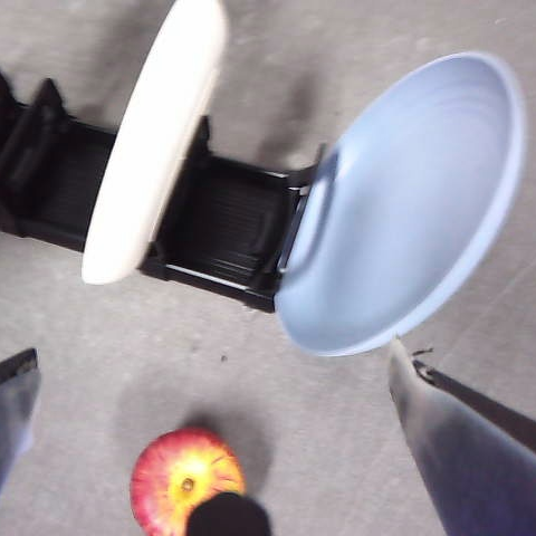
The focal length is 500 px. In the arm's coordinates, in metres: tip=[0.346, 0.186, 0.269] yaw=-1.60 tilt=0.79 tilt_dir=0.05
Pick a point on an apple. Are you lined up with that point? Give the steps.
Apple: at (187, 466)
Spot straight below the gripper: (241, 443)
Gap right in the image ~ -0.031 m
Gap up in the image ~ -0.018 m
Image right, in the arm's axes = (cos(yaw), sin(yaw)) = (cos(-1.60), sin(-1.60)) = (-0.029, -1.000)
Image up, in the arm's axes = (-sin(yaw), cos(yaw)) = (1.000, -0.029)
Move = gap right * image right + gap up * image up = -0.031 * (-0.029, -1.000) + (-0.018) * (1.000, -0.029) = (-0.017, 0.032) m
New position = tip + move = (0.346, 0.186) + (-0.017, 0.032) = (0.329, 0.218) m
Length of the move = sqrt((-0.017)**2 + 0.032**2) = 0.036 m
Lined up (within 0.02 m)? 0.036 >= 0.02, so no
